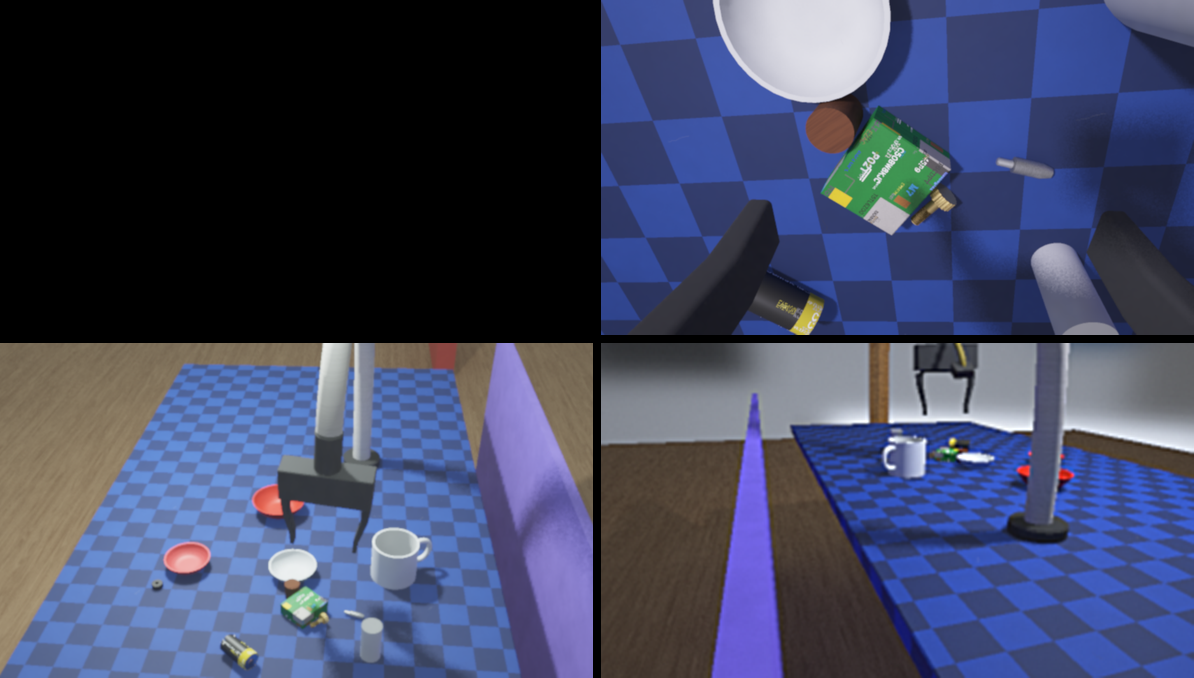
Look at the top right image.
Does the extended centerline of the gripper come within 4 centimetres of the bowl located at column 806, row 43? Answer yes or no. -> no
fingers to the cylinder located at column 834, row 124 how far
Tell me briefly. -> roughly 10.8 centimetres
Suppose you drive the end effector forward by 19 centimetres. Would you still come up short of the bowl located at column 806, row 43? Answer yes or no. -> no
L/R offset to the plug located at column 1026, row 168 from the tips? Tell me briefly. -> Something like 6.7 centimetres right.
What advance is still needed to bring the fingertips level with the bolt located at column 938, row 200? Tell me briefly. -> Around 10.3 centimetres forward.
